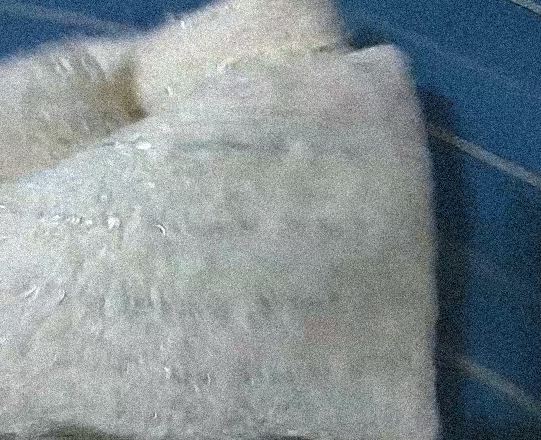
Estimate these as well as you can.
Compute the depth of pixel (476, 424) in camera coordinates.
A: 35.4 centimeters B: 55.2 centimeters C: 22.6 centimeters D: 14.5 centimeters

D

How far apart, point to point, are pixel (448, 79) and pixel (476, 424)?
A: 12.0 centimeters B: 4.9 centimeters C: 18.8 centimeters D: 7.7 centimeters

A

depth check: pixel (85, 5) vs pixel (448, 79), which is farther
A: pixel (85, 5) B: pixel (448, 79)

A

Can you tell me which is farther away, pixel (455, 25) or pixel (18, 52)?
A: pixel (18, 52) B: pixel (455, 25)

A

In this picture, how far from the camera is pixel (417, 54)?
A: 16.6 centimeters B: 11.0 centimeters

A

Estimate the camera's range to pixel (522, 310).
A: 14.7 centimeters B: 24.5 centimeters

A

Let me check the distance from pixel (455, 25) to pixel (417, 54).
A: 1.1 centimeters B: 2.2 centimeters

B

